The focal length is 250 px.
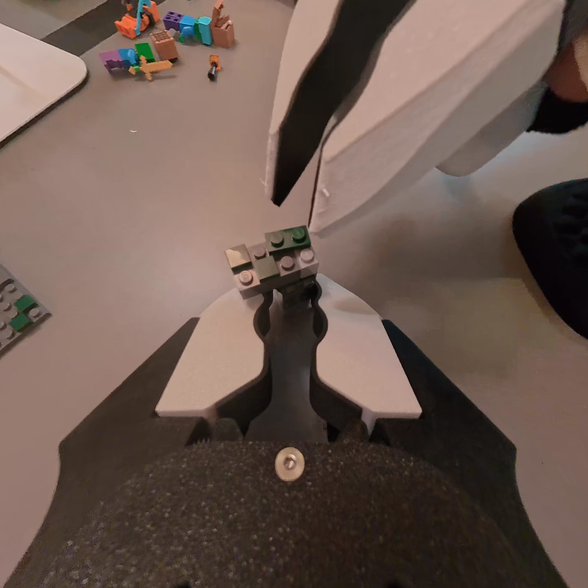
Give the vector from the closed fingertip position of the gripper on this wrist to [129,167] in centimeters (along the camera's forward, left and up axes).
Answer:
(4.6, 12.5, 8.8)

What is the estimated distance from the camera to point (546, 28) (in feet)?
0.129

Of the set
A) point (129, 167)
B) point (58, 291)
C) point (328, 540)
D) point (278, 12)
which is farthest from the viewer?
point (278, 12)

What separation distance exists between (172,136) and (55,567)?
0.804ft

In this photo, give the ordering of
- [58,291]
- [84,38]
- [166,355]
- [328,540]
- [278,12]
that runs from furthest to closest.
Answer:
1. [278,12]
2. [84,38]
3. [58,291]
4. [166,355]
5. [328,540]

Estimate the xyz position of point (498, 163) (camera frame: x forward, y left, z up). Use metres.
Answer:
(0.208, -0.173, 0.110)

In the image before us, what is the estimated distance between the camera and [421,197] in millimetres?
192

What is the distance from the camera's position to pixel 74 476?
0.163 ft

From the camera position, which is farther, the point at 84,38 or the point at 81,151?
the point at 84,38

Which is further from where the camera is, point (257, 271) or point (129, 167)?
point (129, 167)

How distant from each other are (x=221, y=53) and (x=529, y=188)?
305mm

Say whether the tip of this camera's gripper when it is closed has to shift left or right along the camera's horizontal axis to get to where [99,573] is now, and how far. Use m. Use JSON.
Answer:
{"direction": "left", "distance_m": 0.027}

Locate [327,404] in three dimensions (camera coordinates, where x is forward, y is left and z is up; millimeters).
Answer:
(70, -10, -31)

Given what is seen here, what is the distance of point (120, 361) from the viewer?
0.465ft

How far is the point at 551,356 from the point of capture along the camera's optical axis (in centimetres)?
15.4

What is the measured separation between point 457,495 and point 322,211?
67 millimetres

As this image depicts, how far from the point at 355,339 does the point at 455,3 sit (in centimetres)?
7.9

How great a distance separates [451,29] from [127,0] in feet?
1.170

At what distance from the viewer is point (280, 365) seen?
0.476 feet

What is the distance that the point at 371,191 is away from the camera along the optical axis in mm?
60

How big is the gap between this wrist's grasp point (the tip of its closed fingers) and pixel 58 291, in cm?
14.6

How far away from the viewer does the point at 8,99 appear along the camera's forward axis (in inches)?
7.93

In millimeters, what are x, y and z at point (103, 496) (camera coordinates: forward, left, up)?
(47, 36, -39)

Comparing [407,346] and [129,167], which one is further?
[129,167]

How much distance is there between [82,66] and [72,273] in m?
0.204

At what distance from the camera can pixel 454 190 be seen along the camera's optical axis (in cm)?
19.7

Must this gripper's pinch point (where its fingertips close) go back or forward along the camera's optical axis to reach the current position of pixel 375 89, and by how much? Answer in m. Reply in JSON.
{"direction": "back", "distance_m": 0.091}
